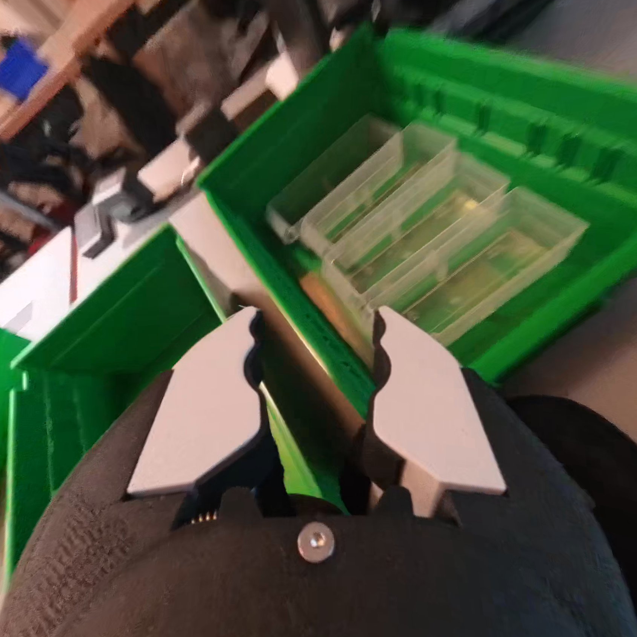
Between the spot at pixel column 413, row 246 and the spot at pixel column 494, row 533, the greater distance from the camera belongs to the spot at pixel column 413, row 246.
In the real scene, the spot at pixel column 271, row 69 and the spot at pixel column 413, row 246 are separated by 18 inches, point to point.
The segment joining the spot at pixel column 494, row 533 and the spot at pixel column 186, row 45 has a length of 159 inches.
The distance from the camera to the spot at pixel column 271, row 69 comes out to 21 inches.
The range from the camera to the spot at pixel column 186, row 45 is 115 inches.
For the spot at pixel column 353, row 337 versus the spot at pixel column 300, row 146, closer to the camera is the spot at pixel column 353, row 337.
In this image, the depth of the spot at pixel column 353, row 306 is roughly 11 inches.
